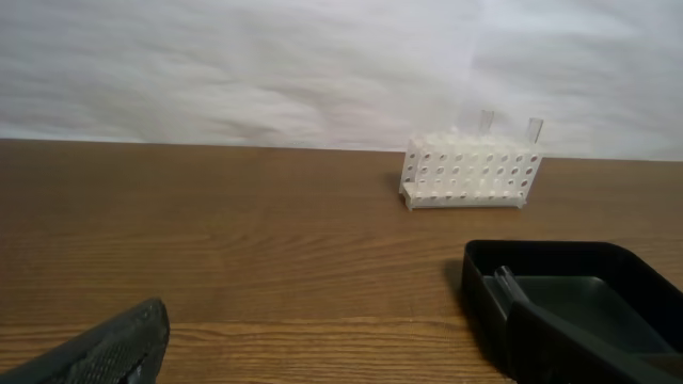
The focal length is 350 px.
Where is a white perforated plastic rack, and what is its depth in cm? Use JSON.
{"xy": [465, 170], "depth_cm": 46.0}
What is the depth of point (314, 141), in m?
0.633
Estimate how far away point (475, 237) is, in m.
0.435
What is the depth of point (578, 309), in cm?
33.6
